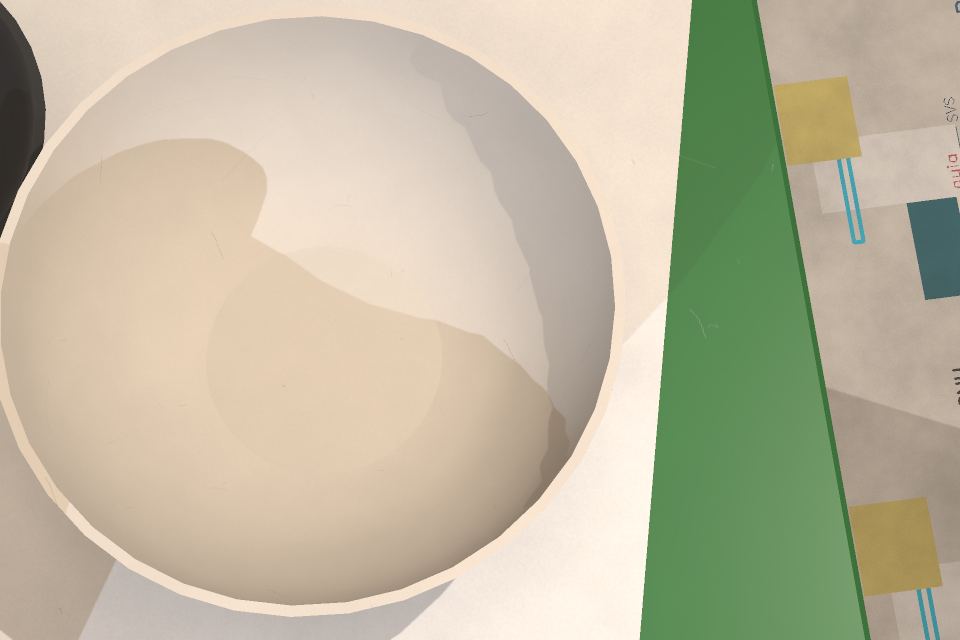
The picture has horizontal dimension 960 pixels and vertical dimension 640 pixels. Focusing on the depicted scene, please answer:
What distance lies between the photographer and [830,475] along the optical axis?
2.264ft

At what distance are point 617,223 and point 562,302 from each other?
4.9 centimetres

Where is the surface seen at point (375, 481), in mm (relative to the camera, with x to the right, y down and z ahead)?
(-30, 47, 686)

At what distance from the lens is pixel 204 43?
66.5 centimetres

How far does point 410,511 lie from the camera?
0.675 m

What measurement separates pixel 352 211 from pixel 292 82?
0.149ft

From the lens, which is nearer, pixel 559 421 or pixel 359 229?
pixel 559 421

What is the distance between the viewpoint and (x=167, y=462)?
68.0 centimetres

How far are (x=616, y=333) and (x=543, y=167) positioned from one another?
6.0cm

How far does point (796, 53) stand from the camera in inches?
64.30

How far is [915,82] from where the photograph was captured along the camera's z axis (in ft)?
5.334

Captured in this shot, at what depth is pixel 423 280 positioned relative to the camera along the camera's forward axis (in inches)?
27.70

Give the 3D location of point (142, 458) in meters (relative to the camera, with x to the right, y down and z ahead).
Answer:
(-0.097, 0.040, 0.675)

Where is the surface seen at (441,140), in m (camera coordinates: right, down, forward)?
(-0.011, -0.053, 0.691)

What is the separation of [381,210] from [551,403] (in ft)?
0.280

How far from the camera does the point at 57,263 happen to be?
670 millimetres

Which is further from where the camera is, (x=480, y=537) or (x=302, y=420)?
(x=302, y=420)

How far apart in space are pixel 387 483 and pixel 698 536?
9.2 cm

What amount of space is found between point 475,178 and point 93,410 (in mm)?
129

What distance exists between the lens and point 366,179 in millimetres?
704
